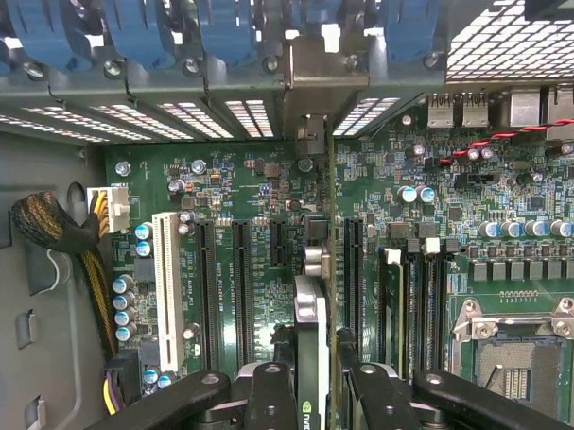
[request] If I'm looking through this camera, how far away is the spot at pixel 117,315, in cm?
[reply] 20.7 centimetres.
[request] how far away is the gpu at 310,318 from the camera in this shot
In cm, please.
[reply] 13.5 centimetres.
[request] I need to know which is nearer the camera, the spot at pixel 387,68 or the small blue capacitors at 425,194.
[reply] The spot at pixel 387,68.
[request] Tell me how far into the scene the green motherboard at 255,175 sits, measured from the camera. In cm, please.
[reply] 20.8 centimetres.
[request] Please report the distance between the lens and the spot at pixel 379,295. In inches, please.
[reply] 8.3 inches.
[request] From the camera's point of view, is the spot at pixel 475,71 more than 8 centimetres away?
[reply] Yes.
